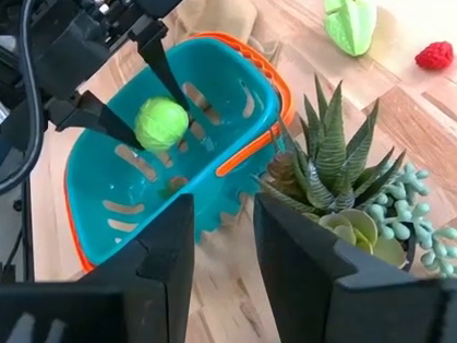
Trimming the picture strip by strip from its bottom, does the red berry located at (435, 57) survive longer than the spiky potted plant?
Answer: yes
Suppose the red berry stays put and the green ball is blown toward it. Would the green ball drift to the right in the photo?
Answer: yes
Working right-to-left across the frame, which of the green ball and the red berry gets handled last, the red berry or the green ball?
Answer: the green ball
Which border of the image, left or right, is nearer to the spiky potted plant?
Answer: right
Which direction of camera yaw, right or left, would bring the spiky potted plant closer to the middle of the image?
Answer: right
